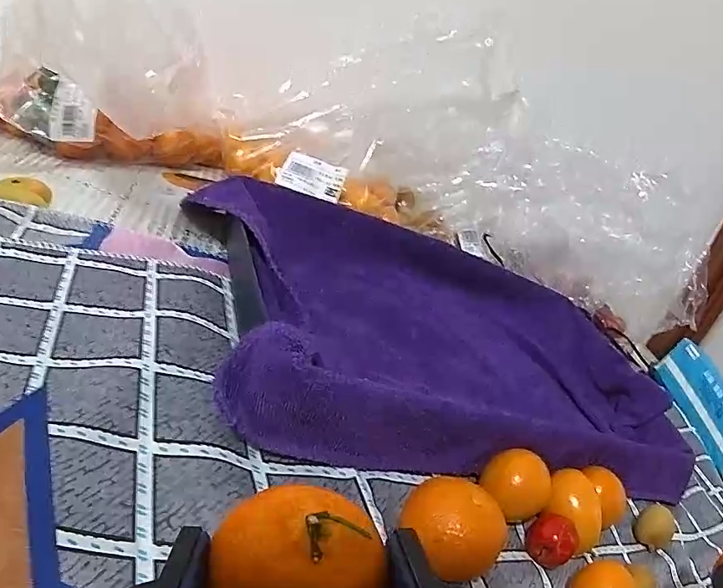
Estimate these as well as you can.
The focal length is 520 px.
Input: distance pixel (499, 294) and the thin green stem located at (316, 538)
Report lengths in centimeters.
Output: 36.9
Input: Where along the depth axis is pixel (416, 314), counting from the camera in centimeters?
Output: 34.6
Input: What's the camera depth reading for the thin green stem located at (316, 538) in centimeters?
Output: 9.4
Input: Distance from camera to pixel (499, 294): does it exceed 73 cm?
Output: no
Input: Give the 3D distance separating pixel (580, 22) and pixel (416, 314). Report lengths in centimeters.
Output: 44.5
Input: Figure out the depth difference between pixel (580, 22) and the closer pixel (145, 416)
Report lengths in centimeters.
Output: 34.5
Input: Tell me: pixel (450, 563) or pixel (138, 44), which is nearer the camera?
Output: pixel (450, 563)
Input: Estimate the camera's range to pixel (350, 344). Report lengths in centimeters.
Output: 27.1
